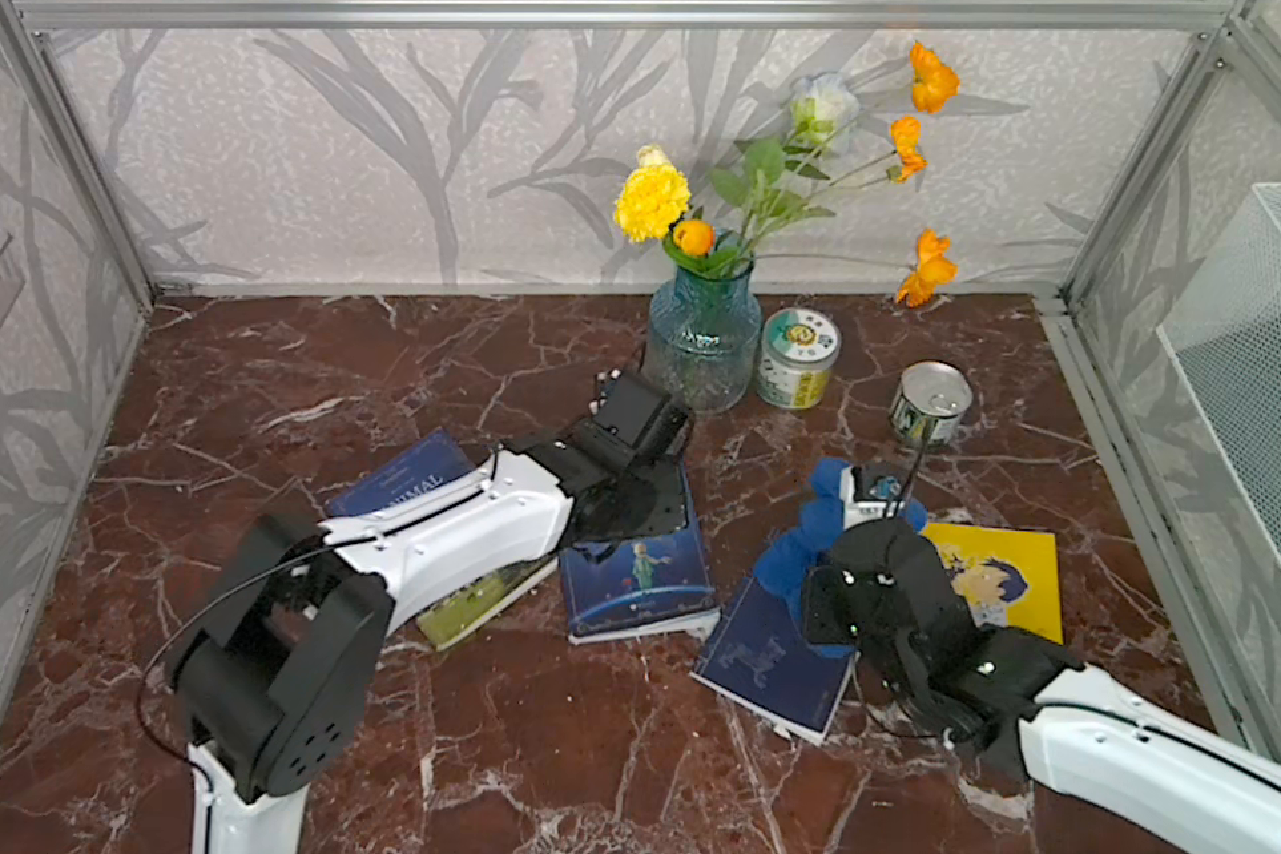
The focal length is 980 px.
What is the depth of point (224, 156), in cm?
111.8
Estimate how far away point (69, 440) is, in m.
1.112
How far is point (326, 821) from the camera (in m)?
0.836
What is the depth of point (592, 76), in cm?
105.4
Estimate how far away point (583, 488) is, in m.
0.659
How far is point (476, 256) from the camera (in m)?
1.236
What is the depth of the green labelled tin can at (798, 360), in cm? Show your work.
Edges: (790, 413), (806, 307)
Real size ≈ 11.9 cm
Apparent size = √((806 - 790)² + (413 - 307)²) = 107 px
Distance from the camera = focal length · real size / apparent size = 980 · 11.9 / 107 = 109.0 cm
